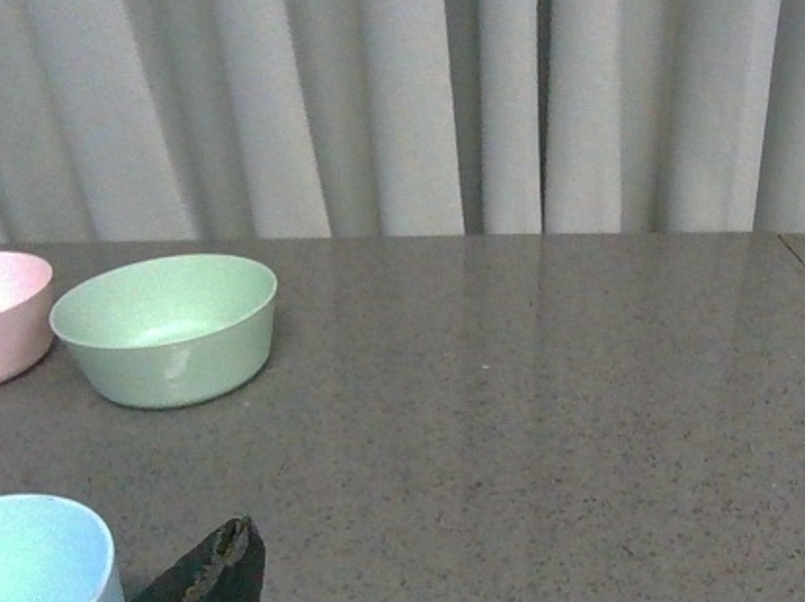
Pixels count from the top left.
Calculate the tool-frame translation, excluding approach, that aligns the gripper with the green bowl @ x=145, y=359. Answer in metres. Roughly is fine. Move 0.18m to the left and 0.12m down.
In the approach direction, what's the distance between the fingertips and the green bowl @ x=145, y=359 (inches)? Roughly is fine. Approx. 10in.
